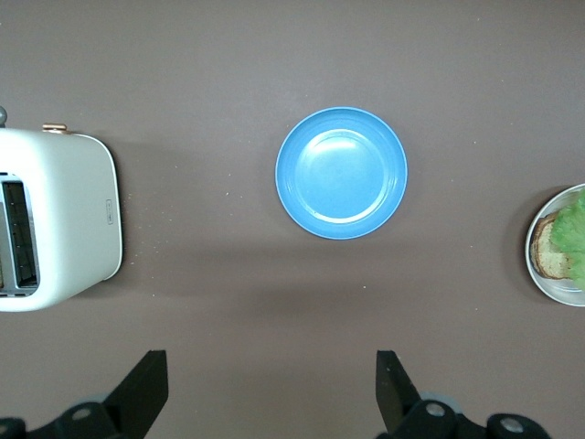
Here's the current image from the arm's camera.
Query: Pixel (x=218, y=361) closer than 52in to the lens? Answer in JSON.
Result: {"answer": true}
Query: Taking depth into account, what's the distance between pixel (x=464, y=346) and pixel (x=216, y=194) (inches)? Roughly is fine. Answer in JSON.
Result: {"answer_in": 19}
Query: Checking: how far is pixel (x=408, y=143) from my camera right now (inches)? Roughly is fine. Answer in JSON.
Result: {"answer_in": 22}
Query: what is distance of pixel (x=216, y=194) to the camera
Use inches. Roughly is fine. Answer in JSON.
Result: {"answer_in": 22}
